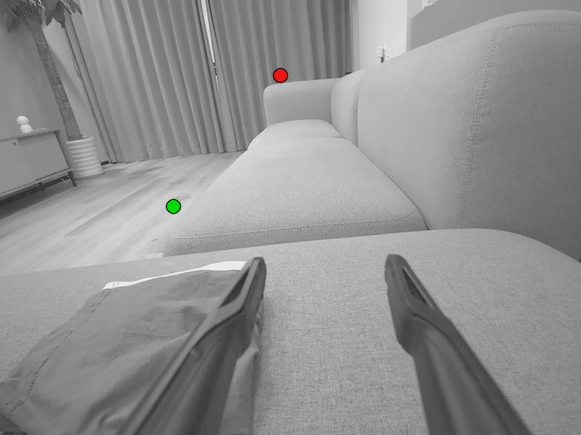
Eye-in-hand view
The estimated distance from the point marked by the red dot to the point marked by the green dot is 2150 millimeters.
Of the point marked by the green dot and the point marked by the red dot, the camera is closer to the point marked by the green dot.
